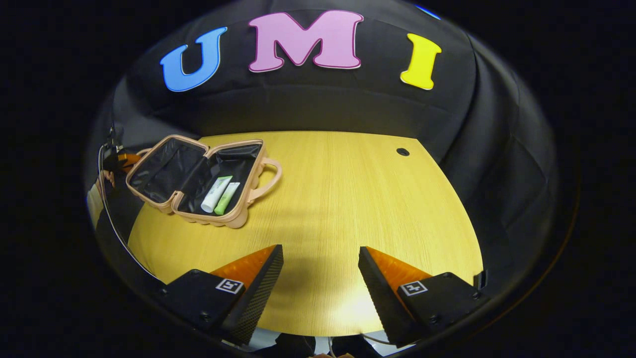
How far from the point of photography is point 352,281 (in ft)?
0.83

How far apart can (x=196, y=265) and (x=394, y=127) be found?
866 mm

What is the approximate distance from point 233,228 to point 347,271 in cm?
28.4

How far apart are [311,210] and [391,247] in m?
0.21

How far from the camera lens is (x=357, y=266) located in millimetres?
275

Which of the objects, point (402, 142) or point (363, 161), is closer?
point (363, 161)

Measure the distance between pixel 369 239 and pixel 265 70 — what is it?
62.0cm

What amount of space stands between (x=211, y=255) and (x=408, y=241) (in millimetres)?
461

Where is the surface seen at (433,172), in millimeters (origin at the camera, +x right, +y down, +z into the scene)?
(414, -44, 474)

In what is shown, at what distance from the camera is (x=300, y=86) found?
44.6 centimetres

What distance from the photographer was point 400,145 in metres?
0.59

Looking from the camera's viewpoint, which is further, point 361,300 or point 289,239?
point 289,239

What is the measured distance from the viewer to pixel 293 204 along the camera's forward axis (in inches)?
15.49

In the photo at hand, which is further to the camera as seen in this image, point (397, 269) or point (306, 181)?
point (306, 181)

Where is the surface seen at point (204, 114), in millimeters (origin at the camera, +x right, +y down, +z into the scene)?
(-487, -334, 494)

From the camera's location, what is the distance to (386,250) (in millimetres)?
296

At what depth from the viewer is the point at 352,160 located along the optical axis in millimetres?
521

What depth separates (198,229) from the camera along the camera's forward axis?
0.33 metres

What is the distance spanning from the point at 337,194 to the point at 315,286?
258 mm

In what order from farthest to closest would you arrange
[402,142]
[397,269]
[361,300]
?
[402,142]
[361,300]
[397,269]

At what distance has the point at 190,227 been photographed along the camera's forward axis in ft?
1.08

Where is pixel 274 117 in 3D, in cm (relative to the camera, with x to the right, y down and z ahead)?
(-17.3, -29.4, 56.2)

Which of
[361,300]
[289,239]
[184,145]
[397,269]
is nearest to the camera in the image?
[397,269]
